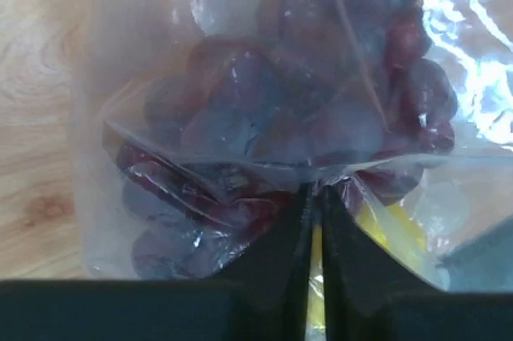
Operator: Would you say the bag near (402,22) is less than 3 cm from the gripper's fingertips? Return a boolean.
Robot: False
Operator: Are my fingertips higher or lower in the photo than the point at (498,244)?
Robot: Higher
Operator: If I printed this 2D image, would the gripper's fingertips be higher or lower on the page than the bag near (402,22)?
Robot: Lower
